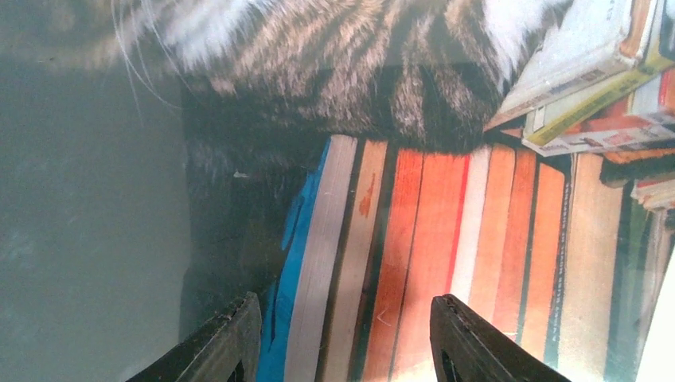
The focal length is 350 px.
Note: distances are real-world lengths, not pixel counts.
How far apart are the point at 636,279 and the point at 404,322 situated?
85mm

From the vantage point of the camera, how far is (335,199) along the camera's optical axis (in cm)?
10.4

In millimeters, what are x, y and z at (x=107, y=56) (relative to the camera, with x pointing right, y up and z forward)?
(-64, 37, 94)

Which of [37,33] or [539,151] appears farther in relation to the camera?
[539,151]

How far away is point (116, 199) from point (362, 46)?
8.4 cm

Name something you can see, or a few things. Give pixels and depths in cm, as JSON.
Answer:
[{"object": "book spines", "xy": [446, 223], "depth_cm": 10.9}]

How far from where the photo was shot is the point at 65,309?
0.091 m

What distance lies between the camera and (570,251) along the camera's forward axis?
0.115 metres

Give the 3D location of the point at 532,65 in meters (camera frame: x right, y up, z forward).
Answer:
(0.065, 0.042, 0.115)

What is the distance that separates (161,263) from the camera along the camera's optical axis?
9.5 cm

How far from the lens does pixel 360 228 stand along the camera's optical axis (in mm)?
104

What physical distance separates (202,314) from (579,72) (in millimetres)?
145

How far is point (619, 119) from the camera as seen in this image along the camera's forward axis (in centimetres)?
11.9

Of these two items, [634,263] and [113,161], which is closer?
[113,161]

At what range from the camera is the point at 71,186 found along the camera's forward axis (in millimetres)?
92

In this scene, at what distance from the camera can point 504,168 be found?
0.112m

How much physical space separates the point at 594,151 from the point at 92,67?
0.159 m
